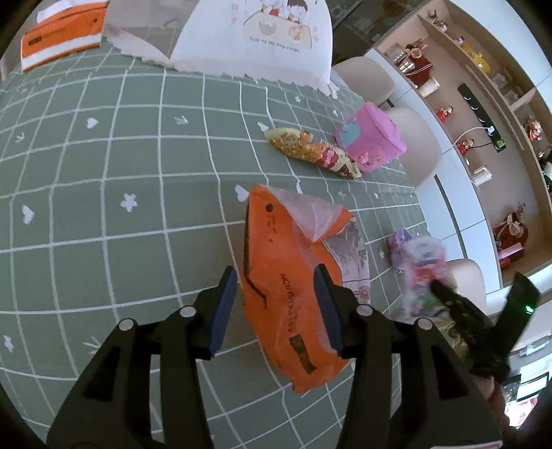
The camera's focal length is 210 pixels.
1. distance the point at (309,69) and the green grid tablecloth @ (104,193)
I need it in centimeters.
43.1 centimeters
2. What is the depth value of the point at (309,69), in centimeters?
35.9 centimeters
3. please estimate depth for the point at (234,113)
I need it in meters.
0.231 meters
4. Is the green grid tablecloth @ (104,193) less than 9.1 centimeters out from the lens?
no
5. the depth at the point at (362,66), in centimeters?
89.2 centimeters
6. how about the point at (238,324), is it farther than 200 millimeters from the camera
no
